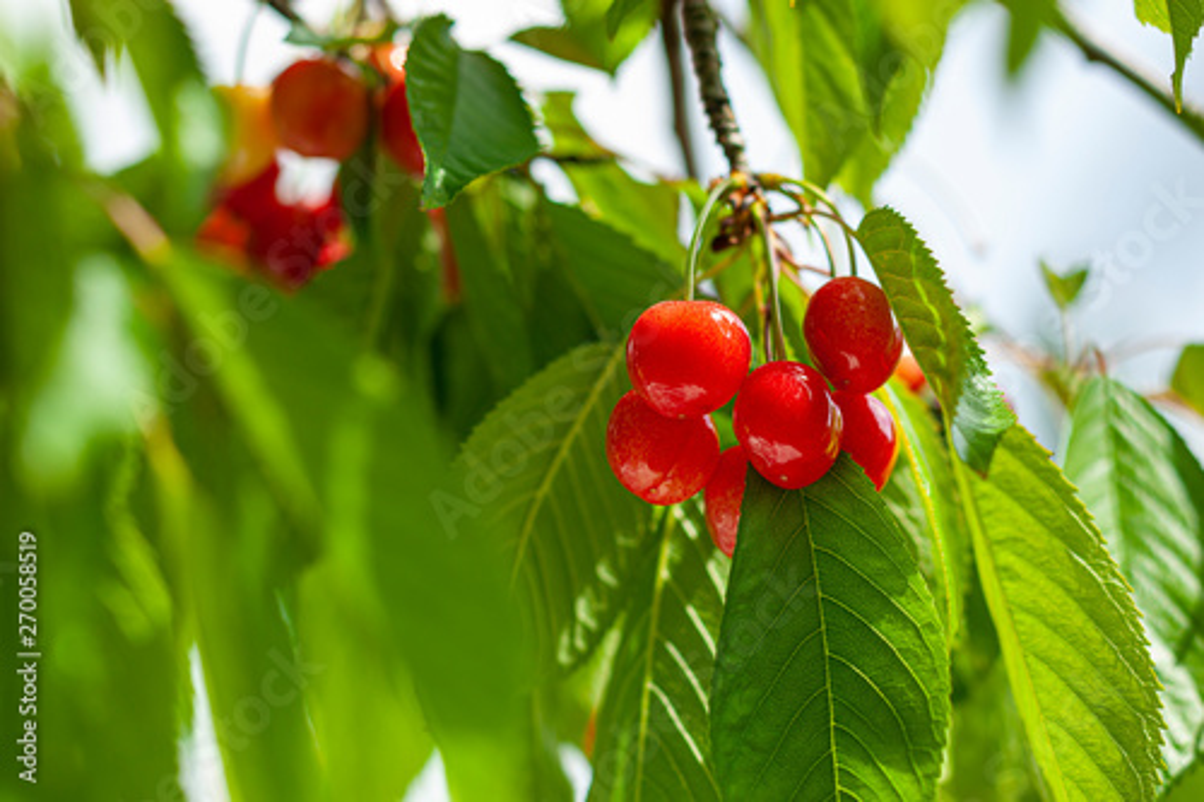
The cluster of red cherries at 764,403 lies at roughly 0.28 meters from the camera.
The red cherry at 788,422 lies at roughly 0.27 meters from the camera.
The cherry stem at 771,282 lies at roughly 0.30 meters from the camera.
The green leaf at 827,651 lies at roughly 0.27 meters from the camera.
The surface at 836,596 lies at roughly 0.28 meters from the camera.
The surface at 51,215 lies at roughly 0.32 meters from the camera.
